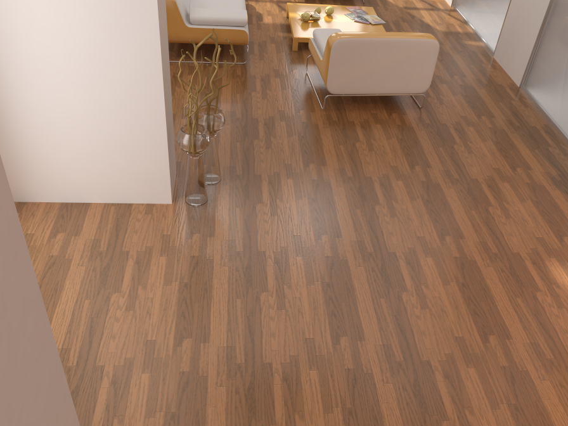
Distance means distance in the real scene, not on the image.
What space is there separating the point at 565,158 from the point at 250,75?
2808 mm

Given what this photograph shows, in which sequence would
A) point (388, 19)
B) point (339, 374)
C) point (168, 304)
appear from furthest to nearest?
1. point (388, 19)
2. point (168, 304)
3. point (339, 374)

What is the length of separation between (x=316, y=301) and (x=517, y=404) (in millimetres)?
1111

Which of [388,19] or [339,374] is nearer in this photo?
[339,374]

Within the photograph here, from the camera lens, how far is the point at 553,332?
3038mm

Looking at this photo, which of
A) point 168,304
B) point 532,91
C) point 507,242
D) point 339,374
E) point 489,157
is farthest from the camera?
point 532,91

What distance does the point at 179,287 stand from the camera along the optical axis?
311 cm

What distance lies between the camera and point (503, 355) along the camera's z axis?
2896mm

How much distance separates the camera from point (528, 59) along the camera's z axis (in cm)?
527

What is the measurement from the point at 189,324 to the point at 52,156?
1374mm

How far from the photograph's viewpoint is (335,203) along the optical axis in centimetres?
380

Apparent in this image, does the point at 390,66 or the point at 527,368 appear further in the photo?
the point at 390,66

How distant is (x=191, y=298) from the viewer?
10.0ft

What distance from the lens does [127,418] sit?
2.49 metres

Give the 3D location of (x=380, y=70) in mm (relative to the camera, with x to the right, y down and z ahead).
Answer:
(793, -1167, 4597)

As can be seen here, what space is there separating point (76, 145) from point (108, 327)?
1.15 metres

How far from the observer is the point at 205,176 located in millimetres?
3830

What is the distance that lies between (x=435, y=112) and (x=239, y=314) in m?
2.85

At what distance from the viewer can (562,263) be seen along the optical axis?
3480mm

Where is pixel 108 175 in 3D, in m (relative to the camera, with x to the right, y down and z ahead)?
(-1.09, -0.23, 3.51)

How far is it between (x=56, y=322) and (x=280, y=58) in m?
3.61

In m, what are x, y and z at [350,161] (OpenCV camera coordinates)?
(0.50, -0.39, 4.22)

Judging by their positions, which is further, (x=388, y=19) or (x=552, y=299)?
(x=388, y=19)
